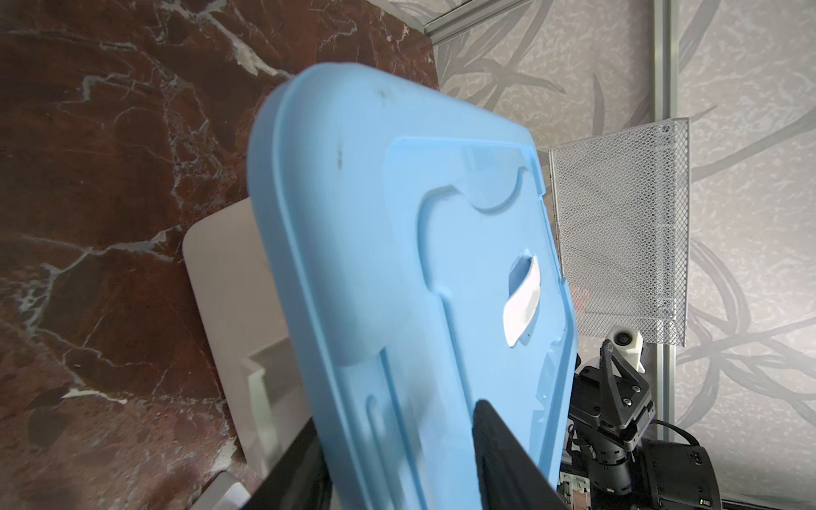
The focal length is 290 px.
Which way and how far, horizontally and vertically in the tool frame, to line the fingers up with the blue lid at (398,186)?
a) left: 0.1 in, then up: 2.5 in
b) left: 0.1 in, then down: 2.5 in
a

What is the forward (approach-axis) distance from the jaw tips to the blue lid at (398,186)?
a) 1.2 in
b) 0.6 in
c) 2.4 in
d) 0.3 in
a

